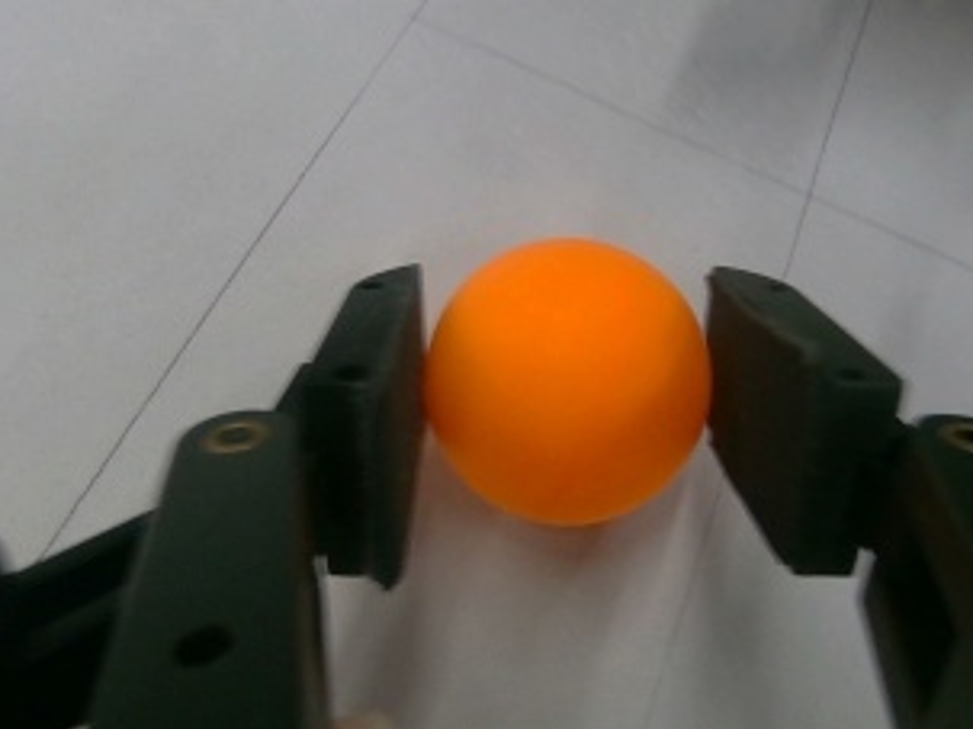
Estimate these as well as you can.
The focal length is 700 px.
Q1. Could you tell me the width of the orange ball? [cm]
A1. approx. 3.9 centimetres

